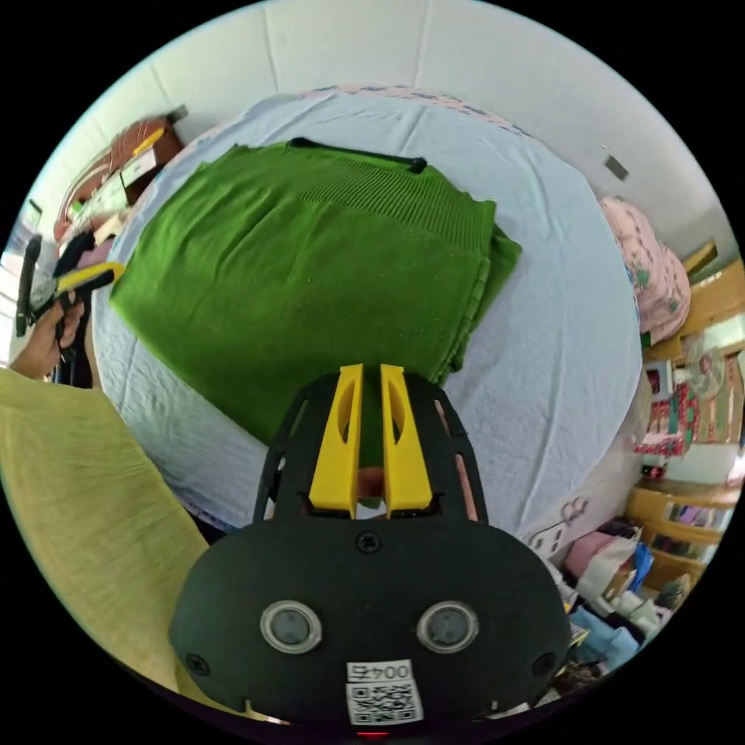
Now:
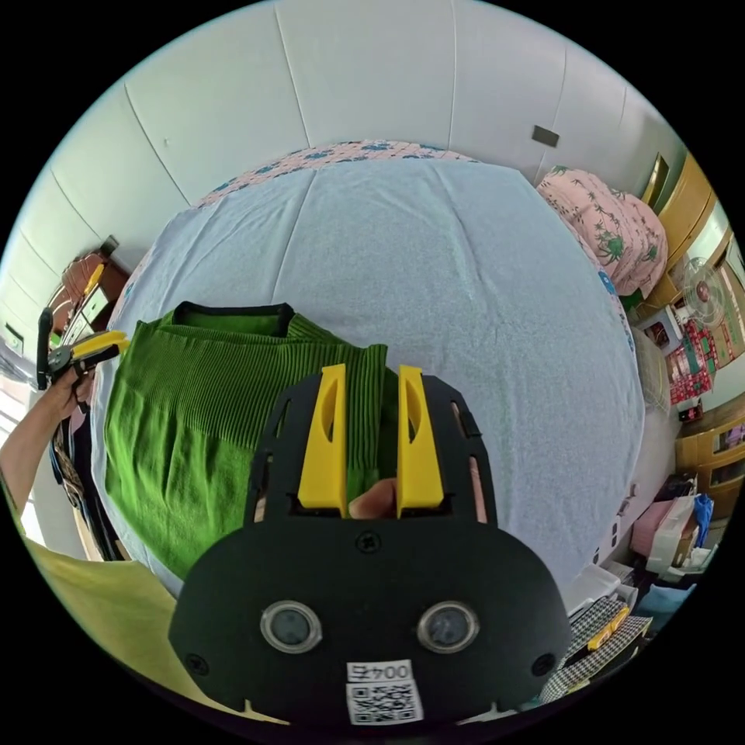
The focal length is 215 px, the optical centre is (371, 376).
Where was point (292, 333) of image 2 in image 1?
[430, 177]
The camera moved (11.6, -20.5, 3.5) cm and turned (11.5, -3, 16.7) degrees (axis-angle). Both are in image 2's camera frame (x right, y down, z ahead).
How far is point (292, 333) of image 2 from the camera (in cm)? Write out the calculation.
Match in image 1: (430, 177)
Lens distortion: too large to triangulate
Depth by eye ~ 24.8 cm
